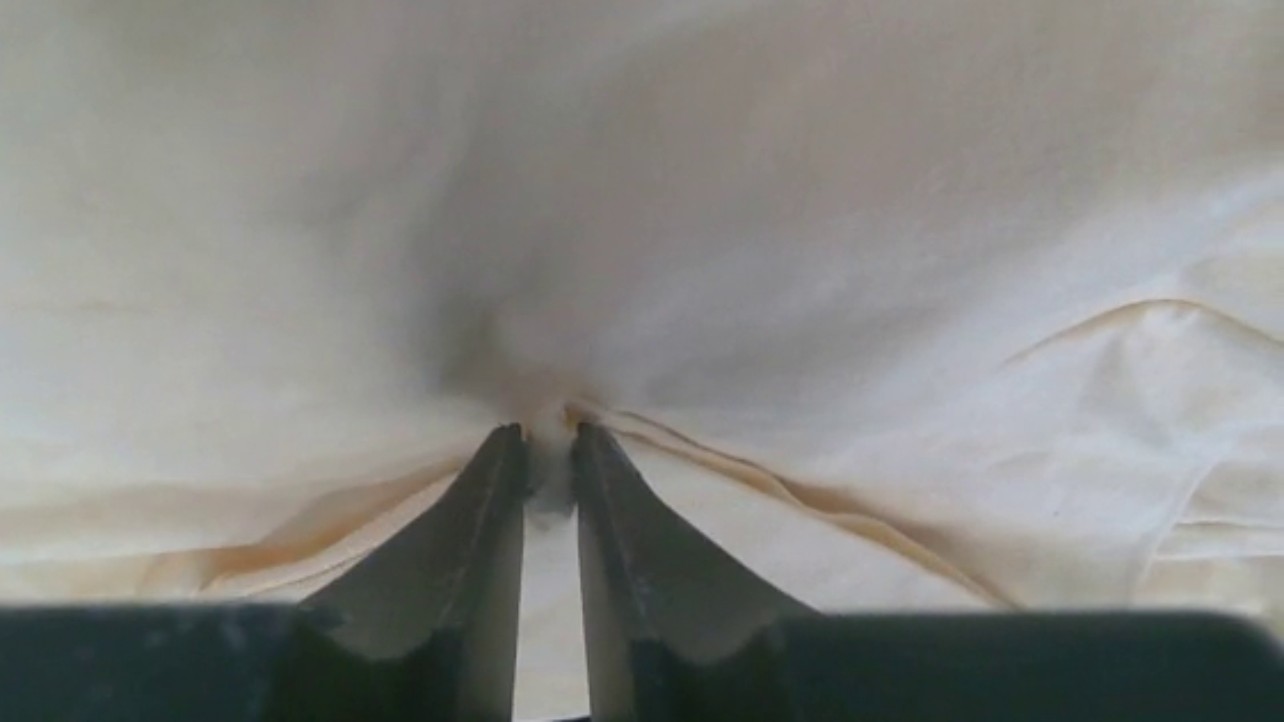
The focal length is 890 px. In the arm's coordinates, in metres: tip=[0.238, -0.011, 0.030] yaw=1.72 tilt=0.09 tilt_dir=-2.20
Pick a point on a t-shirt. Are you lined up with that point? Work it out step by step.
T-shirt: pixel (576, 124)
Going straight down, the gripper lands at: (551, 404)
Gap right in the picture ≈ 0.004 m
Gap up in the picture ≈ 0.058 m
Picture right, in the arm's axes = (cos(yaw), sin(yaw)) = (cos(1.72), sin(1.72)) = (-0.149, 0.989)
Picture up, in the arm's axes = (-sin(yaw), cos(yaw)) = (-0.989, -0.149)
Move = gap right × picture right + gap up × picture up = 0.004 × (-0.149, 0.989) + 0.058 × (-0.989, -0.149) = (-0.058, -0.005) m
Goal = tip + move = (0.238, -0.011) + (-0.058, -0.005) = (0.180, -0.016) m
Distance to move = √((-0.058)² + (-0.005)²) = 0.058 m
Lined up (within 0.02 m)? 0.058 ≥ 0.02, so no
